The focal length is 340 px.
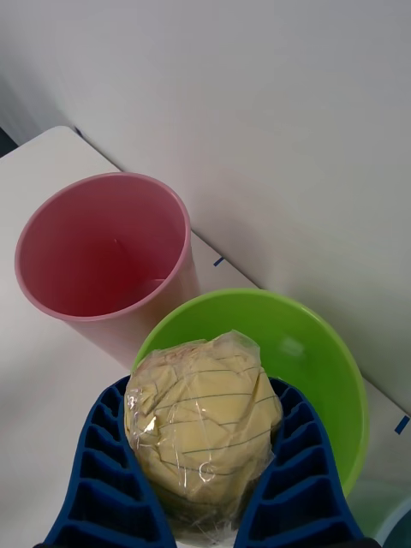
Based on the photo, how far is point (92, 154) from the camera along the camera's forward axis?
2.320 feet

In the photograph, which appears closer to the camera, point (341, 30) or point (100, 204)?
point (341, 30)

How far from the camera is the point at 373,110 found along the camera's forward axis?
220mm

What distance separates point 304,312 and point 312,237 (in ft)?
0.397

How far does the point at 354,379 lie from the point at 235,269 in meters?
0.329

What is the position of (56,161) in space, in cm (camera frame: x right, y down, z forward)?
(-30.8, -24.4, 70.7)

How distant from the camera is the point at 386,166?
0.780ft

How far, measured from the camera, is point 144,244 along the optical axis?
44.6cm

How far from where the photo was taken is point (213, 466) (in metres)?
0.094

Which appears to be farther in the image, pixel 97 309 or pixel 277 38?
pixel 97 309

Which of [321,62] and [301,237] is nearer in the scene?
[321,62]

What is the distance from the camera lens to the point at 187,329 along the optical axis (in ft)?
0.965

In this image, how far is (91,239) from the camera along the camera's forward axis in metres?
0.412

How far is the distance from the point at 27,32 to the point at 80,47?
0.741 ft

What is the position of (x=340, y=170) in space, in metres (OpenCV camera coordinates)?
(0.112, -0.086, 0.271)

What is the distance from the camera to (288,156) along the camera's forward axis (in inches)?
12.04

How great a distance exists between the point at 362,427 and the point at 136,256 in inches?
13.55

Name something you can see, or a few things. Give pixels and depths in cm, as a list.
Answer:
- trash [202, 421]: 10.0 cm
